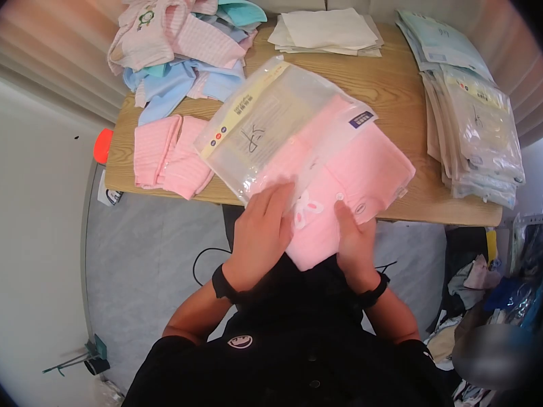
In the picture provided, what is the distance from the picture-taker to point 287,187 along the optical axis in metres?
0.300

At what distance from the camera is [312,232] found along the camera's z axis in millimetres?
321

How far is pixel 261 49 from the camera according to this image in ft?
1.484

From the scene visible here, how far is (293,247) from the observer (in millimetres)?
325

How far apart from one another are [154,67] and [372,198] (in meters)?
0.590

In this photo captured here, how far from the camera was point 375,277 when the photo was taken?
0.925 feet

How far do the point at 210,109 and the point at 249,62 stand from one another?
0.545 ft

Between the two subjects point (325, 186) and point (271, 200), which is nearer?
point (271, 200)

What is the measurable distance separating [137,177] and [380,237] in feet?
3.654

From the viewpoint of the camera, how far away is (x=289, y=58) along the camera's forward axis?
0.437 meters

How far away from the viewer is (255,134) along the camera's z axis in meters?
0.363

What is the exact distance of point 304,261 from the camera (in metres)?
0.319

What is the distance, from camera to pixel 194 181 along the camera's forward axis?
40.6cm

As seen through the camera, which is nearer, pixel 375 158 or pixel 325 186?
pixel 375 158

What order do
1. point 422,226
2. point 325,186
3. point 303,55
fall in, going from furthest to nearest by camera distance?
point 422,226 → point 303,55 → point 325,186

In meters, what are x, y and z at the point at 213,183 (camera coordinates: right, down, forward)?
(-0.123, -0.042, 0.428)

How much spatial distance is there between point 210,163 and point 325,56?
390mm

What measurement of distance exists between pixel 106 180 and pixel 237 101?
477 millimetres

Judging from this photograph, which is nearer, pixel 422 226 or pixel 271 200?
pixel 271 200

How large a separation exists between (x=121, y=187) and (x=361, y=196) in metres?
0.596

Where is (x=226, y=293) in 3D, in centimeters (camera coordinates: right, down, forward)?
(-6.8, 13.7, 29.1)

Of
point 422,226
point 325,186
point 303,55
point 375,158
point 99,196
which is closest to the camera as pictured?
point 375,158

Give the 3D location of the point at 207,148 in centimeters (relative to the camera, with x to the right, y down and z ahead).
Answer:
(-12.9, -11.0, 39.6)
